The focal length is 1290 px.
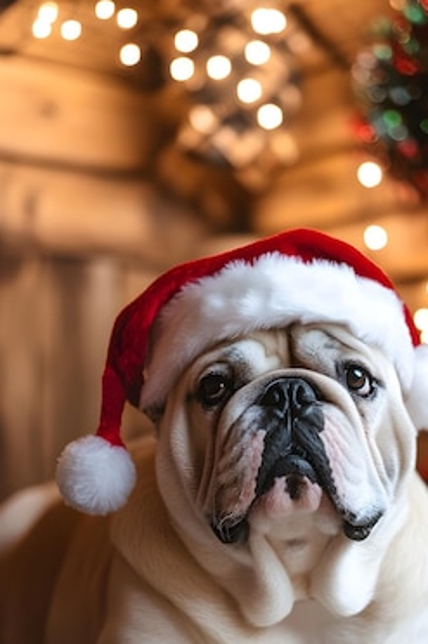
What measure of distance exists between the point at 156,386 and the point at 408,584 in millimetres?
409

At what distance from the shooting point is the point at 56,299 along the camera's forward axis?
321cm

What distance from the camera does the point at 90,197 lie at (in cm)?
331

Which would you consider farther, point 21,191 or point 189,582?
point 21,191

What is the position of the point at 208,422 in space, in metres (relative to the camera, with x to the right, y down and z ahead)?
(-0.01, 0.12, 1.57)

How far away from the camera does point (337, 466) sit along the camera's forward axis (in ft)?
4.77

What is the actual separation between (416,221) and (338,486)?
1659 mm

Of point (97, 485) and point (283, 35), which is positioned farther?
point (283, 35)

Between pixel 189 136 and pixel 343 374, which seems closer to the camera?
pixel 343 374

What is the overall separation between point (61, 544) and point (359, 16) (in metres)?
1.51

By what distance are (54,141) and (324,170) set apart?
679mm

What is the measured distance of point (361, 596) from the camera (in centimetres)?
156

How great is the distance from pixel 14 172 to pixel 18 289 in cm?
28

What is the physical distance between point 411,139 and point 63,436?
113 centimetres

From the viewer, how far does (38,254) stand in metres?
3.20

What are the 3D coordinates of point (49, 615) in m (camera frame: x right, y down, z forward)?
(-0.26, 0.45, 1.98)

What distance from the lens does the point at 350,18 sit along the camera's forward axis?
3.02m

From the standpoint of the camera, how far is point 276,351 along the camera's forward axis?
1.61 m

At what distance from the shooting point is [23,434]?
312 cm

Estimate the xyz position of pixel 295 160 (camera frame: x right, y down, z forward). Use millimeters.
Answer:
(211, -416, 3355)

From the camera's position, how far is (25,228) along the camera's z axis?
3.18 m
